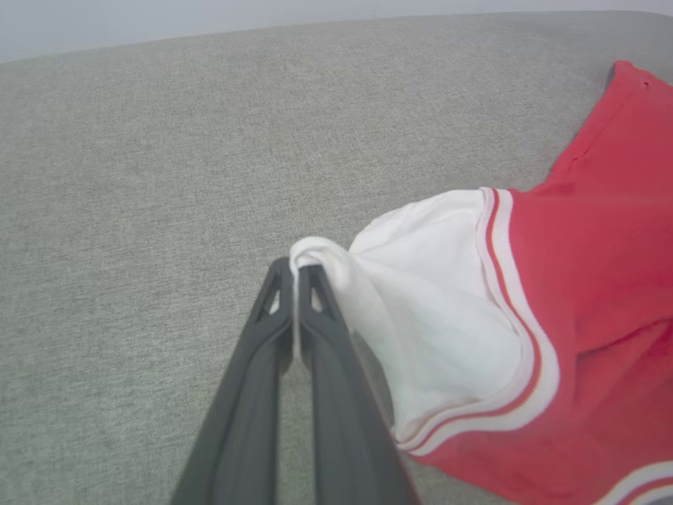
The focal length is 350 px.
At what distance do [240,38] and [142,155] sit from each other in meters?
0.189

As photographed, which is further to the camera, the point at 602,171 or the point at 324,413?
the point at 602,171

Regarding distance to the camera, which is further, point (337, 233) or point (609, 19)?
point (609, 19)

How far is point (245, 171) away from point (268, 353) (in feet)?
0.559

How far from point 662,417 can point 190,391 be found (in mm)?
217

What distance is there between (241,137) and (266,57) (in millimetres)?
122

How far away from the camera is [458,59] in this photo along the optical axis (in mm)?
316

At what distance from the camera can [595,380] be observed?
0.166m

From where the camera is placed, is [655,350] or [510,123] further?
[510,123]

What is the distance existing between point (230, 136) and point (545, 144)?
0.737 ft

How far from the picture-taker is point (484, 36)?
13.86 inches

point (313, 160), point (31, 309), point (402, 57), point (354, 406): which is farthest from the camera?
point (402, 57)

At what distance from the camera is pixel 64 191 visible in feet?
0.659

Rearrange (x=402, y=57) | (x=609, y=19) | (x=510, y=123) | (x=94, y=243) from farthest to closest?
(x=609, y=19), (x=402, y=57), (x=510, y=123), (x=94, y=243)

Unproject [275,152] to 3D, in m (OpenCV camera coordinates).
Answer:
(-0.041, -0.068, 0.229)

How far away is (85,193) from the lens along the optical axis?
0.201 metres

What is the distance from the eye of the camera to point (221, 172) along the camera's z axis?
8.50 inches

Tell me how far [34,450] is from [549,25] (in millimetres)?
561

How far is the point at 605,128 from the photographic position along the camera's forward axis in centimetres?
26.3

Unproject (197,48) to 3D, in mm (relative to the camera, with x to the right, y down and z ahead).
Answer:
(-137, -202, 321)

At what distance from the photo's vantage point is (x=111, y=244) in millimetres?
183

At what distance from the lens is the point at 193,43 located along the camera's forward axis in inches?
12.69

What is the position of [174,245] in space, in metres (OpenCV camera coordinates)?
(-0.090, -0.004, 0.185)
